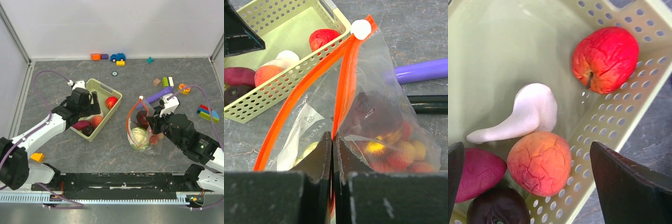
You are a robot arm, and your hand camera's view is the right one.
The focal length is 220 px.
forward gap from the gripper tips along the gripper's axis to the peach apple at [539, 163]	1.4 cm.
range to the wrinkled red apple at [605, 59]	20.1 cm.
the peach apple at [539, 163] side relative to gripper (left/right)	Right.
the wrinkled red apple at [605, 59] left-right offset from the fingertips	Right: 7.2 cm.
